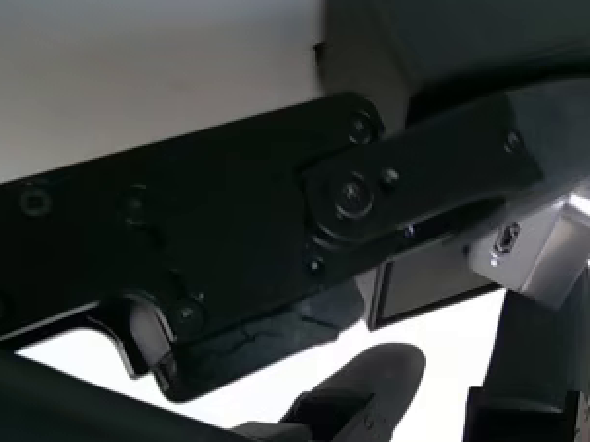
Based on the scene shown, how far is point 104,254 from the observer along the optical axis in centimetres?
8.1

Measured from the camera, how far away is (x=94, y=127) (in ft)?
0.53

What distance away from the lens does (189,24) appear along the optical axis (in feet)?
0.49

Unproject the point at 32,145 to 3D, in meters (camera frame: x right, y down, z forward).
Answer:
(-0.050, -0.014, 0.160)

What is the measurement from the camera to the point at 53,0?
13.7 centimetres

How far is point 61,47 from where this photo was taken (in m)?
0.14

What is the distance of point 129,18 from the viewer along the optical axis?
14.4 cm

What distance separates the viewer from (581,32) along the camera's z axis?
123mm

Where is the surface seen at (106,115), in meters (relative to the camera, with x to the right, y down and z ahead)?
(-0.036, -0.020, 0.160)

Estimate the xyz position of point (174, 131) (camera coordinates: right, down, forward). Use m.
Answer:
(-0.025, -0.018, 0.169)

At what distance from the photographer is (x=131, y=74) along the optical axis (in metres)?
0.15

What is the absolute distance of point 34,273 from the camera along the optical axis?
0.259 ft
